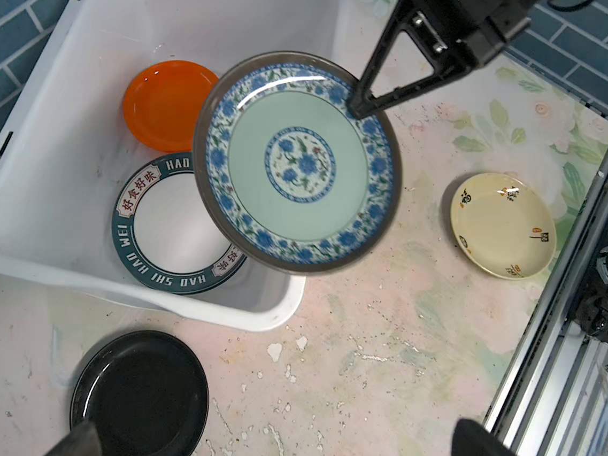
I'm trying to tell which is farther from the camera, the surface at (x=23, y=142) or the lettered plate near (x=174, y=223).
That would be the lettered plate near (x=174, y=223).
Estimate the camera's range to the surface at (x=493, y=171). (in centimeters)
The depth is 58.2 cm.
Tell me the distance between the camera and the surface at (x=70, y=322). (in centimeters)
Its depth is about 41.5 cm.
